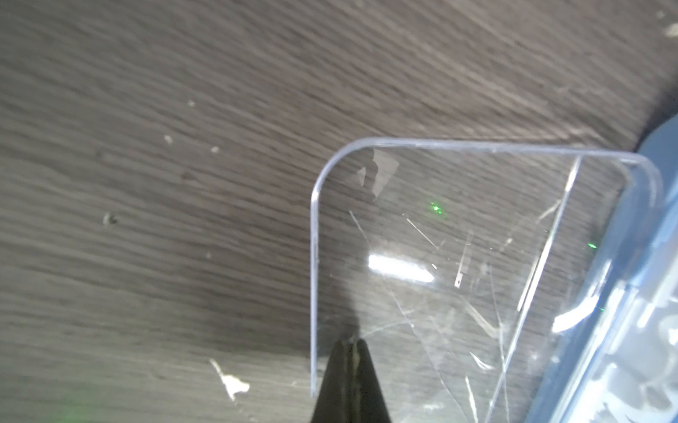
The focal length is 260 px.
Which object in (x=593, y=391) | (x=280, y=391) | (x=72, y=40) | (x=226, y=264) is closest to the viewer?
(x=72, y=40)

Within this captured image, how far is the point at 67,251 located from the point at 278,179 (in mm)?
60

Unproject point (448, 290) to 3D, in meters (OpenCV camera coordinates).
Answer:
(0.040, 0.027, 0.095)

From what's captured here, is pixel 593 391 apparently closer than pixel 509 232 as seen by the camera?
No

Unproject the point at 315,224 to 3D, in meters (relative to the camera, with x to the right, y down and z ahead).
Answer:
(-0.007, 0.004, 0.079)

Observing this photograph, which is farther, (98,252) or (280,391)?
(280,391)

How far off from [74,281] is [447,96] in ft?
0.380

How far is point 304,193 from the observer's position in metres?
0.075

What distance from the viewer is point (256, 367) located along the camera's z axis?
0.312ft

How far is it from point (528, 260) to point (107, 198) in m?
0.134

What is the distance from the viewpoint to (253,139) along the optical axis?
0.068 metres

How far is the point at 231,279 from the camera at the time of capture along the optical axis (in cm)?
8.2

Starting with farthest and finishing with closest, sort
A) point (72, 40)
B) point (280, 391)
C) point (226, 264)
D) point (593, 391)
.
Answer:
point (593, 391) → point (280, 391) → point (226, 264) → point (72, 40)

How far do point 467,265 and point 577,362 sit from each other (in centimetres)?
7.8

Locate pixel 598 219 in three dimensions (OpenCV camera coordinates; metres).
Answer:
(0.094, 0.003, 0.093)

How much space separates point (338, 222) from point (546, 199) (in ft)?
0.232

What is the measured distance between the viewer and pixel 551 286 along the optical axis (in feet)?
0.332

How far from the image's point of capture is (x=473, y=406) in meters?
0.121

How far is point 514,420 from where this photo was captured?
129 mm

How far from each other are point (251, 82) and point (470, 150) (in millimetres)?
64

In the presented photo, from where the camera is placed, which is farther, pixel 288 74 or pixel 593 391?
pixel 593 391

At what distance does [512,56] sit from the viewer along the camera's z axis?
7.0 centimetres

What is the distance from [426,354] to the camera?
105 millimetres
